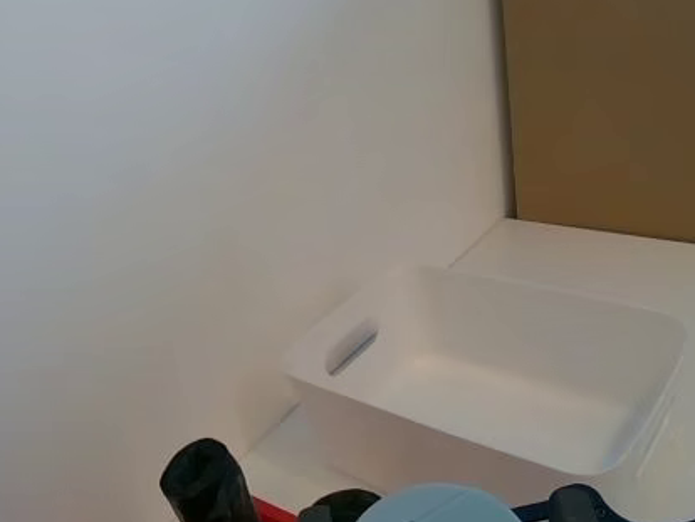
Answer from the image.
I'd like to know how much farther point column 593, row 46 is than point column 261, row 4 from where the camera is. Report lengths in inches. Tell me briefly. About 8.3 inches further away.
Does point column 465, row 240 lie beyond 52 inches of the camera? no
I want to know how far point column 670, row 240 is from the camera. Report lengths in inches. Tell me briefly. Estimated at 32.4 inches.
